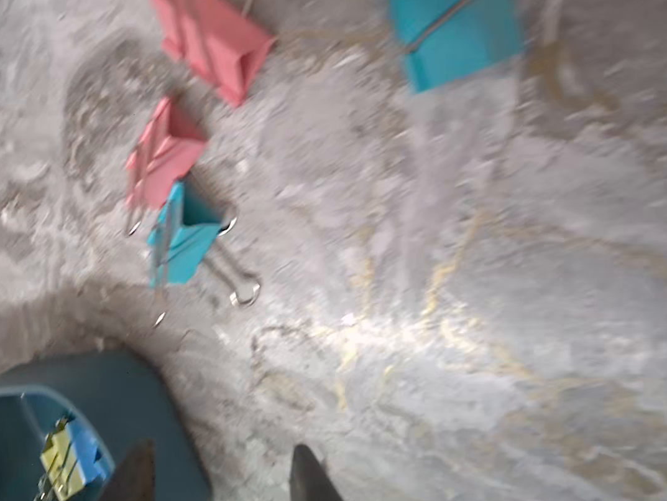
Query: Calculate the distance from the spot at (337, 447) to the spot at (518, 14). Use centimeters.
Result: 20.2cm
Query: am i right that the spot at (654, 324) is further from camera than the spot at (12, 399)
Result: no
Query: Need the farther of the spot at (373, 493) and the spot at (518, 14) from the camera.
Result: the spot at (373, 493)
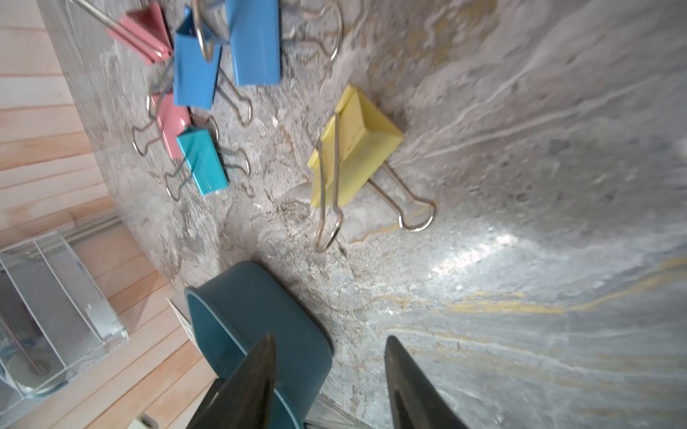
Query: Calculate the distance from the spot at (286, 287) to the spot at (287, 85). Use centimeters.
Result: 18.0cm
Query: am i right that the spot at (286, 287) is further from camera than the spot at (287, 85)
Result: yes
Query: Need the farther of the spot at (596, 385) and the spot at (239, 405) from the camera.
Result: the spot at (596, 385)
